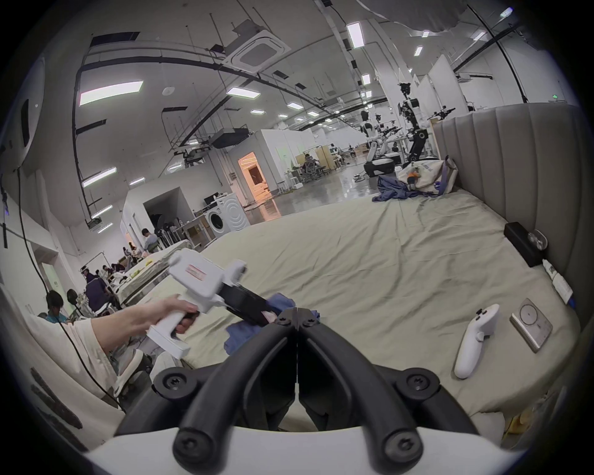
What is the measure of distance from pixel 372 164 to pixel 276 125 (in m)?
5.864

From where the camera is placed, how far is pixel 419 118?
60.46 inches

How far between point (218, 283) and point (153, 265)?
1.952 m

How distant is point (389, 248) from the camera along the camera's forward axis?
0.482 meters

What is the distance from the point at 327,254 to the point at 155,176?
8.433m

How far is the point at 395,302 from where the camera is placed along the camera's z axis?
31.5cm

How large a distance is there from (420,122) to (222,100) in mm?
5185

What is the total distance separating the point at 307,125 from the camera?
273.36 inches

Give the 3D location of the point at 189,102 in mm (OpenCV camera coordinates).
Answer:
(-4123, -5220, 4607)

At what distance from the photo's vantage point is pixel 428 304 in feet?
0.873

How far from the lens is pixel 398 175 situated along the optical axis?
900mm

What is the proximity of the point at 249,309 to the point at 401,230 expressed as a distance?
0.532 meters

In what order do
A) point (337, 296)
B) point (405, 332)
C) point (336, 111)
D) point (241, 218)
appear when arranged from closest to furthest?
point (405, 332) → point (337, 296) → point (241, 218) → point (336, 111)

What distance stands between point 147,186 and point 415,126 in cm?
840.8

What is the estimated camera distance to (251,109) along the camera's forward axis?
20.615 ft

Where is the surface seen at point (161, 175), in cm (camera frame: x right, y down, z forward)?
(-591.2, -273.4, 586.6)

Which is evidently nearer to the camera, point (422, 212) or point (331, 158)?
point (422, 212)

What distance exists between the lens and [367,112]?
3.172 m

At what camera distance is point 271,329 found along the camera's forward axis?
3.33 inches

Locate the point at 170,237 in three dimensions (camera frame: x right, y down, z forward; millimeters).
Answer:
(-4766, 0, 5542)

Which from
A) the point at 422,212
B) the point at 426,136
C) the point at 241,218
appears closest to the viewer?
the point at 422,212

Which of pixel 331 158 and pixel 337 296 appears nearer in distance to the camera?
pixel 337 296

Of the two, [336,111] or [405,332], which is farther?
[336,111]
